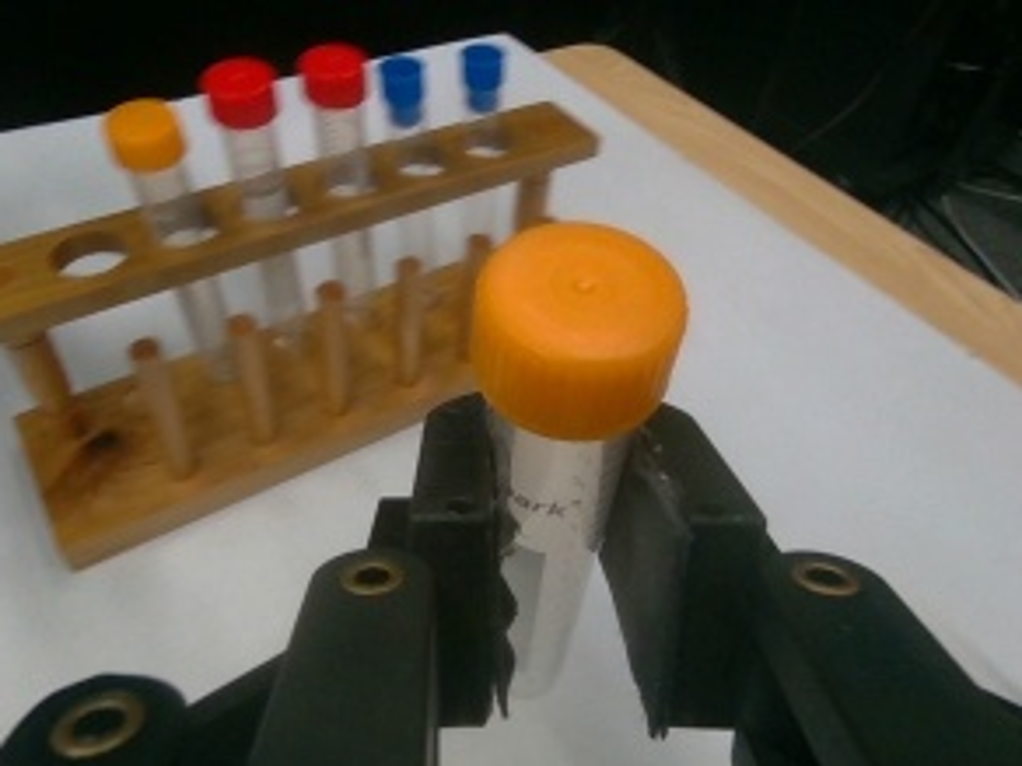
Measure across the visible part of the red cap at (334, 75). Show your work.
Actual size ≈ 1.8 cm
Opposite edges: (302, 75), (362, 75)
Size in the image = 362 - 302 = 60 px
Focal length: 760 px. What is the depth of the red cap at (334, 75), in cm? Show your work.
Depth = focal length × actual size / size in the image = 760 × 1.8 / 60 = 22.8 cm
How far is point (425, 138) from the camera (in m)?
0.281
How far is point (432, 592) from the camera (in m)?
0.068
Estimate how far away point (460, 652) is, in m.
0.077
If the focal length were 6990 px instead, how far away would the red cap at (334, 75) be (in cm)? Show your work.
Depth = focal length × actual size / size in the image = 6990 × 1.8 / 60 = 209.7 cm
